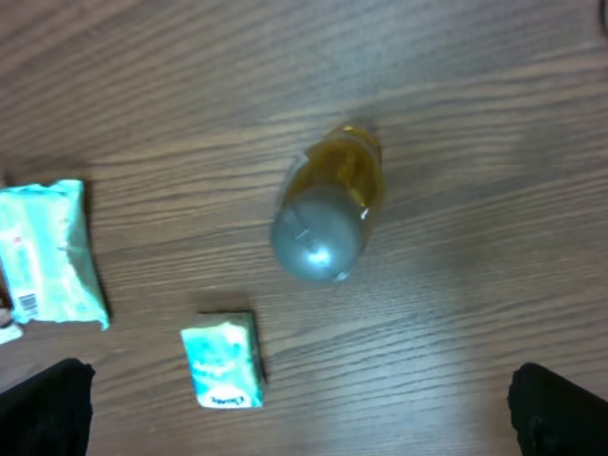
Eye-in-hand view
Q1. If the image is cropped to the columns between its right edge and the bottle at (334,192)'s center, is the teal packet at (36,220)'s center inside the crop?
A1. no

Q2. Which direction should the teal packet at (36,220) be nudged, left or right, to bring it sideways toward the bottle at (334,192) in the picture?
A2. right

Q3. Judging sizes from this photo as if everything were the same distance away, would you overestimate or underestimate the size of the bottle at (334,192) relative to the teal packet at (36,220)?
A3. overestimate

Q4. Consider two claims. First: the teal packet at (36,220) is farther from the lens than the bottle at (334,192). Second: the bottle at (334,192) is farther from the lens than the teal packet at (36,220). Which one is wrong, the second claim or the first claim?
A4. the second claim

